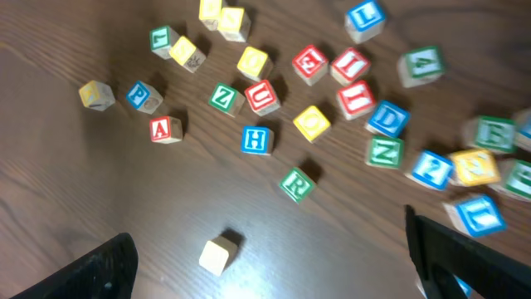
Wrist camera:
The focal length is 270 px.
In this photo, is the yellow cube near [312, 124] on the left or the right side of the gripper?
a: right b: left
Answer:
a
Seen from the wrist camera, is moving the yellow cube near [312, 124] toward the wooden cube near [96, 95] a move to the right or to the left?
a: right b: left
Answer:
b
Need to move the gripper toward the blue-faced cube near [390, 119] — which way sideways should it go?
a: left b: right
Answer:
b
